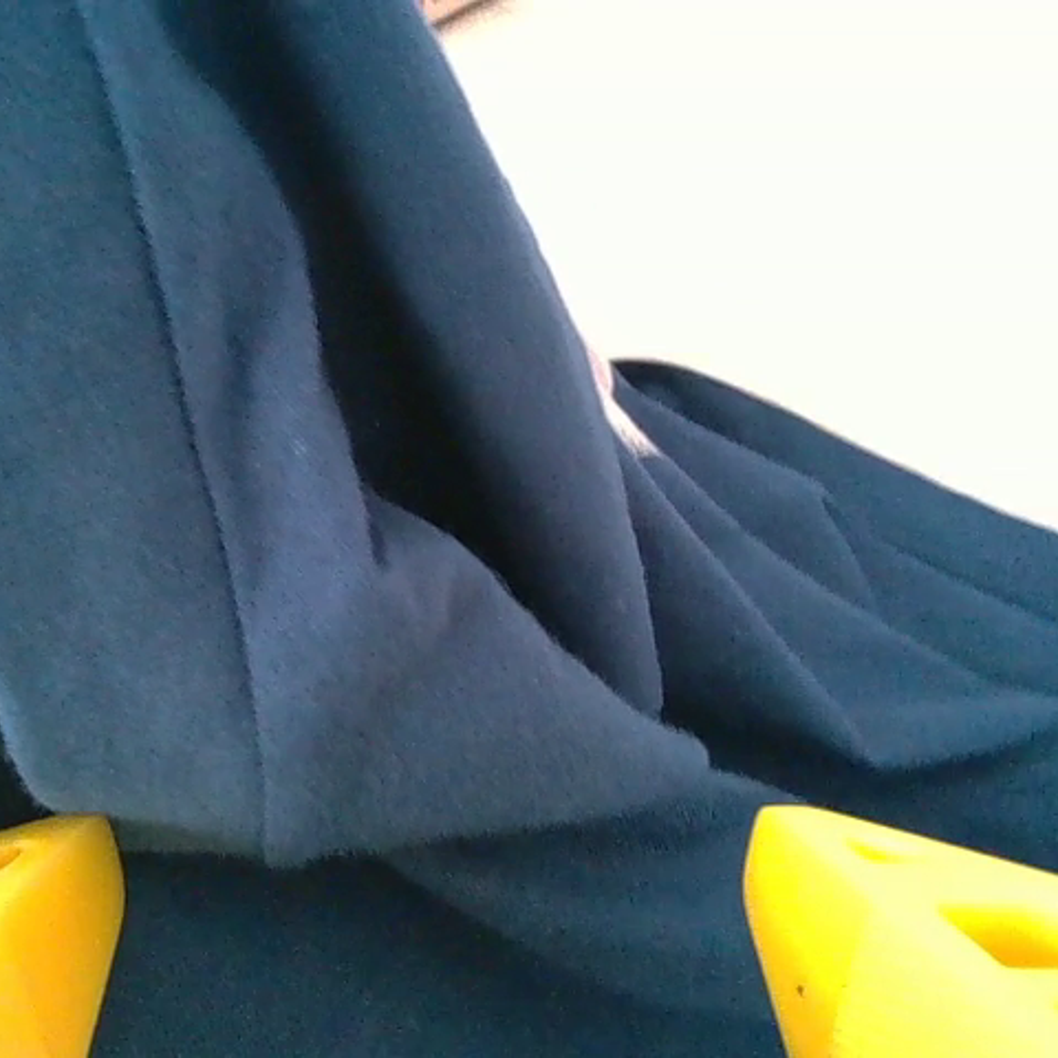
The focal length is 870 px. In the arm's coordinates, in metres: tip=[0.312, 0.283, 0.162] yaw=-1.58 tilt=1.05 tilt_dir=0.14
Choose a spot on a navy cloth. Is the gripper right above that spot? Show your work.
Navy cloth: pixel (186, 486)
Going straight down, the gripper lands at: (431, 858)
Error right in the image ≈ -0.011 m
Error up in the image ≈ 0.024 m
Image right, in the arm's axes = (cos(yaw), sin(yaw)) = (cos(-1.58), sin(-1.58)) = (-0.009, -1.000)
Image up, in the arm's axes = (-sin(yaw), cos(yaw)) = (1.000, -0.009)
Move = error right * image right + error up * image up = -0.011 * (-0.009, -1.000) + 0.024 * (1.000, -0.009) = (0.024, 0.011) m
New position = tip + move = (0.312, 0.283) + (0.024, 0.011) = (0.336, 0.294) m
Length of the move = sqrt(0.024^2 + 0.011^2) = 0.026 m
Lined up (within 0.02 m)? 0.026 >= 0.02, so no
